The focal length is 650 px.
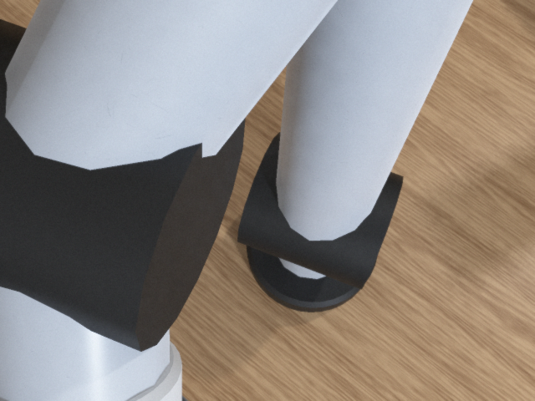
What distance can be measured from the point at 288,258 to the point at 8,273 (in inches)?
10.82

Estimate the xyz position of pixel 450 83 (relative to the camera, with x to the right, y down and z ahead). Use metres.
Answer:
(0.178, -0.114, 0.628)

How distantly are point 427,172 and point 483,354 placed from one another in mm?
169

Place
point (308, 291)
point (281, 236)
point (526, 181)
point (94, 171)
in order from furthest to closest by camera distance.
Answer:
1. point (526, 181)
2. point (308, 291)
3. point (281, 236)
4. point (94, 171)

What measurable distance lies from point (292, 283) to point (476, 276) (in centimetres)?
16.8

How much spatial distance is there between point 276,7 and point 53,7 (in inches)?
2.30

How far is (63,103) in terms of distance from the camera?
0.547 feet

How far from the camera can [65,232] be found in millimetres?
176

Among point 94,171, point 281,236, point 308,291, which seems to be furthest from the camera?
point 308,291

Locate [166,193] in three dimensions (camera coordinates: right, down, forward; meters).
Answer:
(-0.027, -0.002, 0.173)

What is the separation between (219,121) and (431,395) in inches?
17.09

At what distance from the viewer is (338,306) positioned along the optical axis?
0.558 meters

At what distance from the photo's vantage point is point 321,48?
0.790 ft

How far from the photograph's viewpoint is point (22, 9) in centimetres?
65.6

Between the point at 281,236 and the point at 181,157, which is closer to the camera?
the point at 181,157

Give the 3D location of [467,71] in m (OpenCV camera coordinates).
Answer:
(0.196, -0.126, 0.632)

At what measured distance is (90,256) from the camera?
0.176 metres

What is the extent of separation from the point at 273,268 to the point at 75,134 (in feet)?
1.242

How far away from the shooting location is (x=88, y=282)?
180 millimetres

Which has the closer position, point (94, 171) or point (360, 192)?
point (94, 171)

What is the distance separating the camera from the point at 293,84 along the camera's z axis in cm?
28.5

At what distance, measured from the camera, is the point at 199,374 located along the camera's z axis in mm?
546
